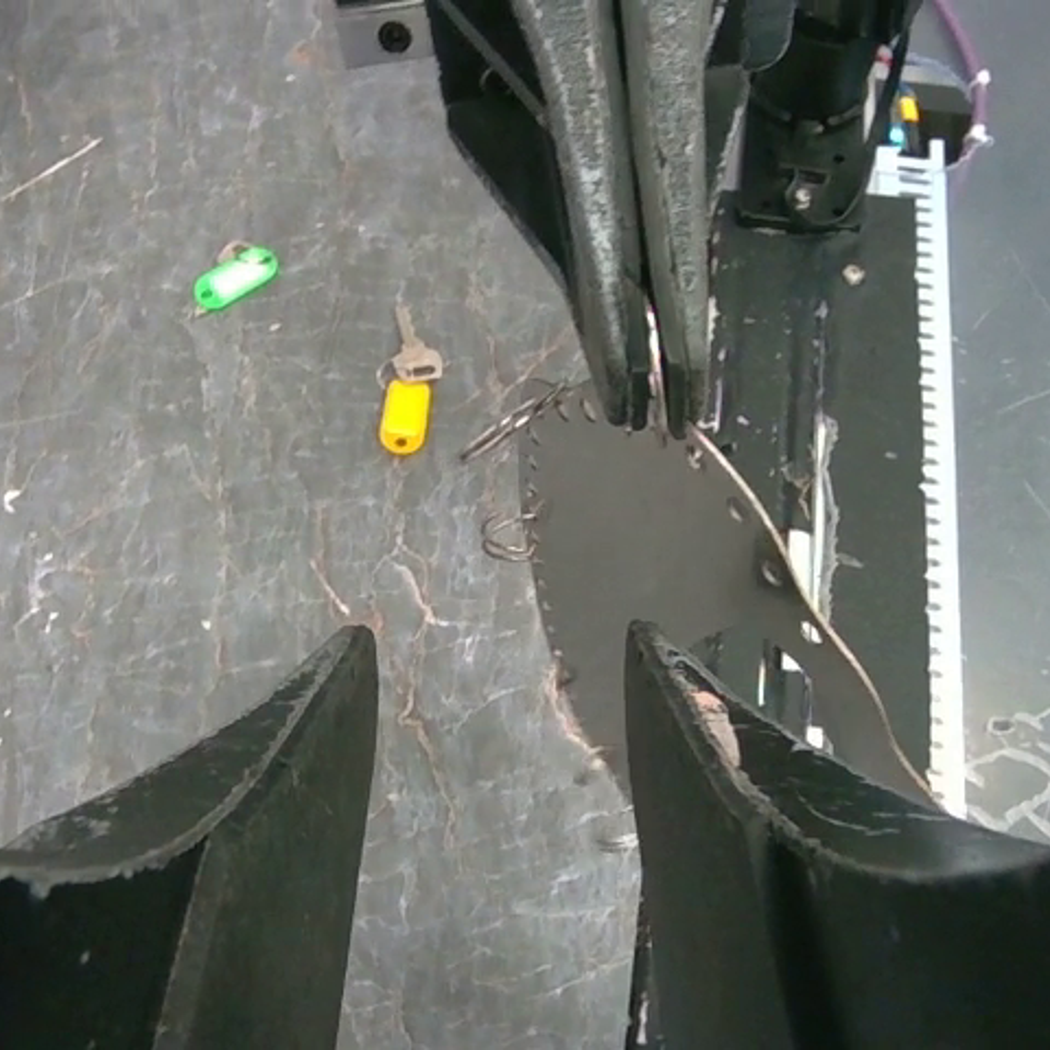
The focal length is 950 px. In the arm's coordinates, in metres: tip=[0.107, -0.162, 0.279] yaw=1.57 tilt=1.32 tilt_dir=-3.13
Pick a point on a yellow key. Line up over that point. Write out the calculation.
Yellow key: pixel (407, 394)
Where the gripper would land: (534, 848)
Gap right in the picture ≈ -0.060 m
Gap up in the picture ≈ 0.222 m
Picture right, in the arm's axes = (cos(yaw), sin(yaw)) = (cos(1.57), sin(1.57)) = (0.001, 1.000)
Picture up, in the arm's axes = (-sin(yaw), cos(yaw)) = (-1.000, 0.001)
Move = gap right · picture right + gap up · picture up = -0.060 · (0.001, 1.000) + 0.222 · (-1.000, 0.001) = (-0.222, -0.060) m
Target = tip + move = (0.107, -0.162) + (-0.222, -0.060) = (-0.115, -0.222) m
Length of the move = √((-0.222)² + (-0.060)²) = 0.230 m
Lined up already (within 0.02 m)? 0.230 ≥ 0.02, so no
